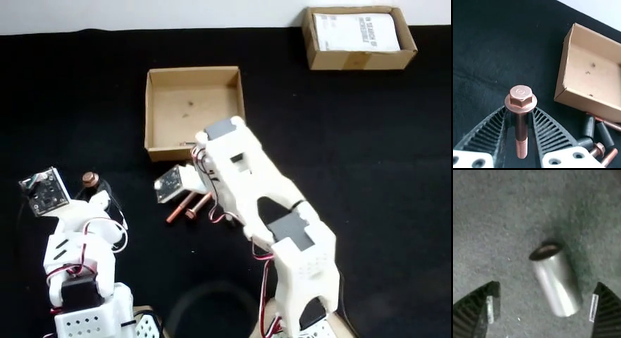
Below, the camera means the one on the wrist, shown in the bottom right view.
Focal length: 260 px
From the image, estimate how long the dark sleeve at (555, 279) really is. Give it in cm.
The span of the dark sleeve at (555, 279) along its longest direction is 4.9 cm.
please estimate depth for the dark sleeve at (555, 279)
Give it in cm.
The dark sleeve at (555, 279) sits 15.4 cm from the camera.
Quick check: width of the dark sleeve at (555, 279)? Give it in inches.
The width of the dark sleeve at (555, 279) is 0.9 in.
